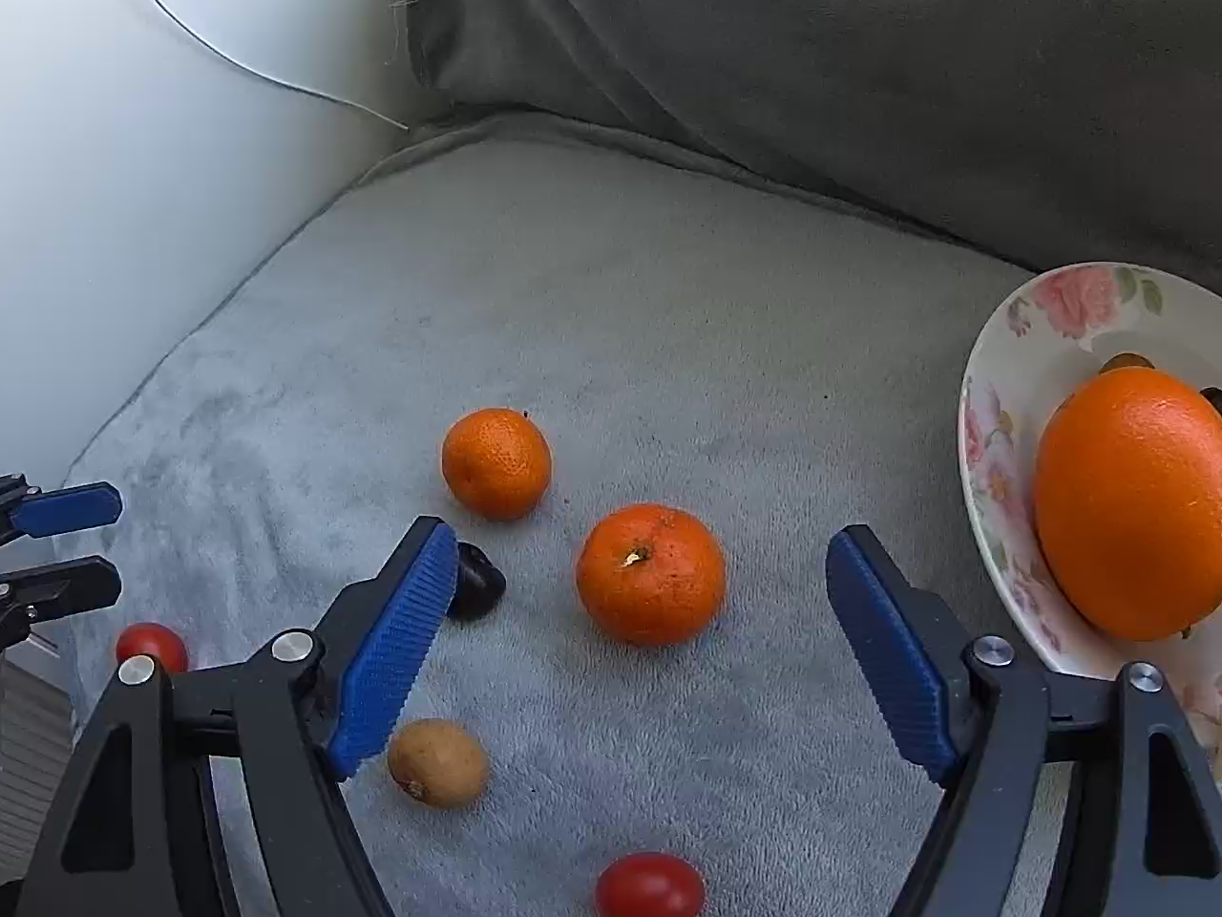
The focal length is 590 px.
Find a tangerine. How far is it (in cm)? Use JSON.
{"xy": [649, 573], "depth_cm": 14.1}
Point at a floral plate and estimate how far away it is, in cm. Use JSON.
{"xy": [1102, 307], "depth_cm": 17.0}
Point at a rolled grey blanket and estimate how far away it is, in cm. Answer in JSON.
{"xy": [918, 10], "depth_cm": 16.6}
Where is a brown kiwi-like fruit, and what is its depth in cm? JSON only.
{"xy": [438, 762], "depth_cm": 11.8}
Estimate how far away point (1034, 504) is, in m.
0.141
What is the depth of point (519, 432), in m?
0.183
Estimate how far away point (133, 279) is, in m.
0.292
